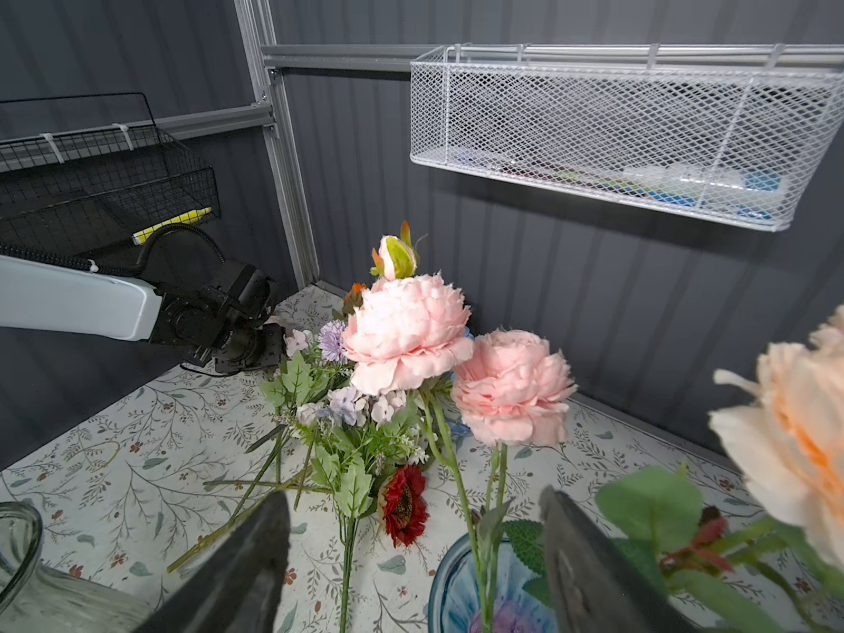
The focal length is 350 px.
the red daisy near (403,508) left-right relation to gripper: Left
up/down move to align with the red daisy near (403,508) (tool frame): 31.4 cm down
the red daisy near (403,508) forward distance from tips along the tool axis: 22.4 cm
